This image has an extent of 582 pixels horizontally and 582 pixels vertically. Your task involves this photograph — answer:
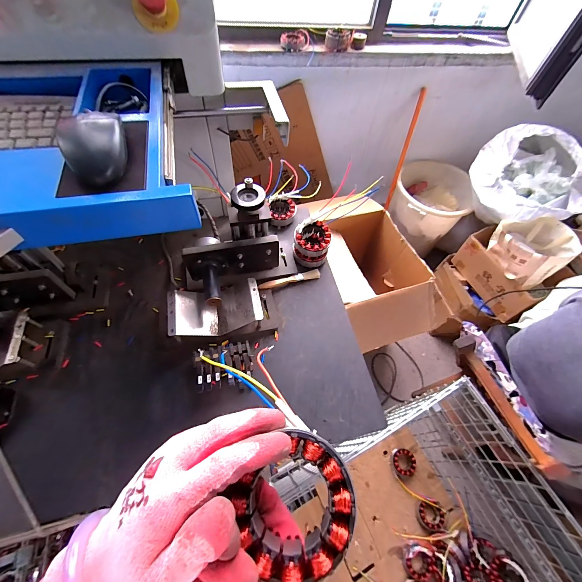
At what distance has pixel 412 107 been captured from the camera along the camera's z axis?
47.44 inches

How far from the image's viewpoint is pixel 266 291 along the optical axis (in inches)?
24.78

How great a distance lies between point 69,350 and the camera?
54.7cm

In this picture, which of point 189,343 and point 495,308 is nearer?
point 189,343

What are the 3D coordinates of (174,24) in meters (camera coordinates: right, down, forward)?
(-0.165, -0.378, 0.391)

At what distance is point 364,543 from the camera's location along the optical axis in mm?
898

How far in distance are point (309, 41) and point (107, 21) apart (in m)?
0.893

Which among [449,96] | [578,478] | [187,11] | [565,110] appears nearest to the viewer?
[187,11]

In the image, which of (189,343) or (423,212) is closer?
(189,343)

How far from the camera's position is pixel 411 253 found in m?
1.122

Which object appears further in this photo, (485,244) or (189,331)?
(485,244)

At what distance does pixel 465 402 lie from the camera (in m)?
0.775

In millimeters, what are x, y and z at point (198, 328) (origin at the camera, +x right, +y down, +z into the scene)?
(-184, 76, 550)

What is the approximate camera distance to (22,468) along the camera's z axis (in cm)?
48.2

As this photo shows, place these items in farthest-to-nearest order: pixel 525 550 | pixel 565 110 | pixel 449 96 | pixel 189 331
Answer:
pixel 565 110 → pixel 449 96 → pixel 525 550 → pixel 189 331

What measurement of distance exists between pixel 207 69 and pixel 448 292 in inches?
51.23

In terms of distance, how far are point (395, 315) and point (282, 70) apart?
1.012 meters

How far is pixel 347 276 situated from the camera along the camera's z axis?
3.559 feet

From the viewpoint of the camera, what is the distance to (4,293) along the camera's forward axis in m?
0.500

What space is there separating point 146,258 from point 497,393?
3.025ft

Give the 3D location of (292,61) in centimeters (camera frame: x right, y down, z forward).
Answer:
(0.6, -84.9, 102.0)

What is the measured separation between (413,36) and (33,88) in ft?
4.422

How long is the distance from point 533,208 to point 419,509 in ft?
3.849
